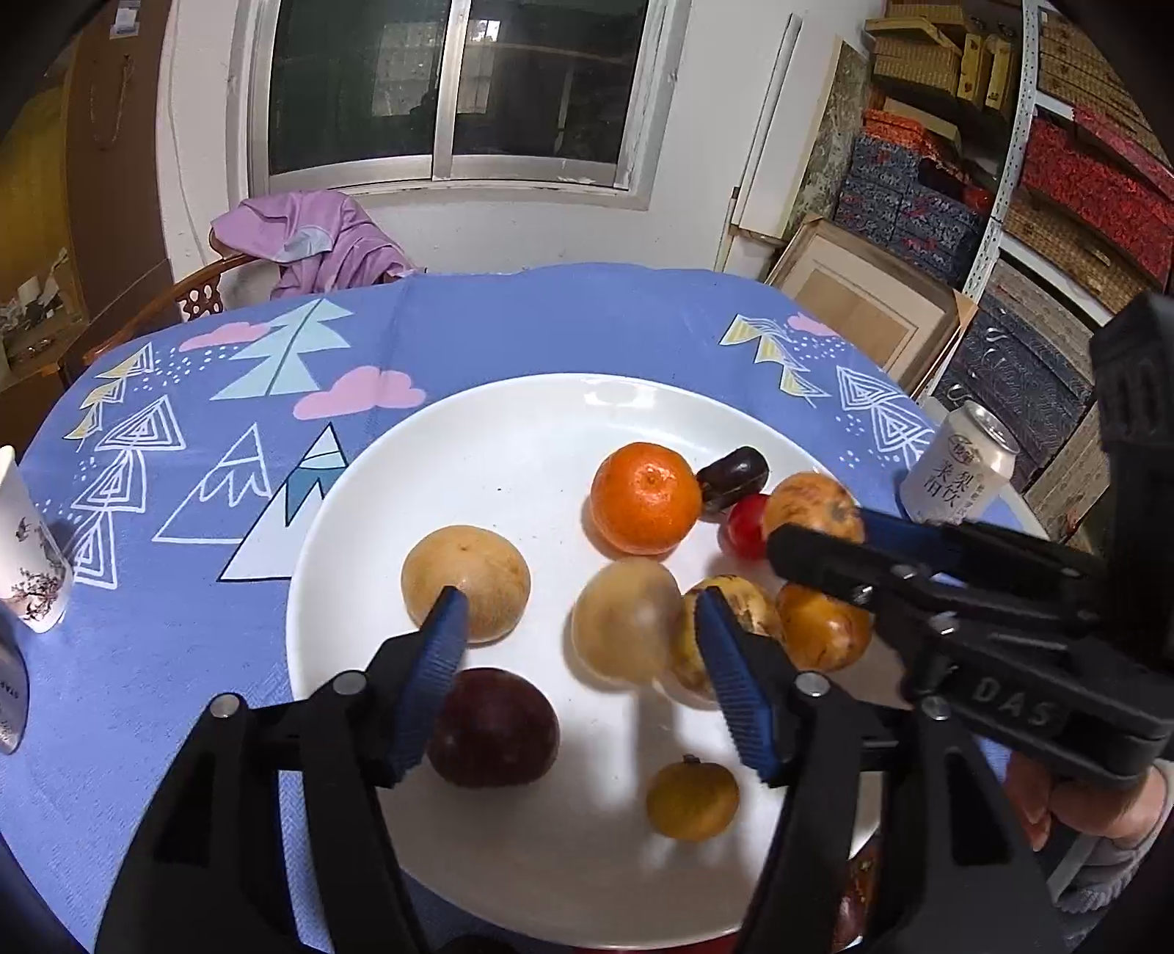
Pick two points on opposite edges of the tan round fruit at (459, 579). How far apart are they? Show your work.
True size ~ 4.5 cm
Edges: (404, 562), (526, 601)
Size in pixels = sqrt((526 - 404)**2 + (601 - 562)**2) = 128 px
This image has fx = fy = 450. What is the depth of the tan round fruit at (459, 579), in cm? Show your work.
Distance from the camera = focal length * true size / size in pixels = 450 * 4.5 / 128 = 15.8 cm
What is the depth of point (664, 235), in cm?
121.5
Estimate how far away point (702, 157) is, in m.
1.042
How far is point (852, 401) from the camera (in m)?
0.358
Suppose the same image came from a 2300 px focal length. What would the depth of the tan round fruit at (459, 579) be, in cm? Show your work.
Distance from the camera = focal length * true size / size in pixels = 2300 * 4.5 / 128 = 80.9 cm
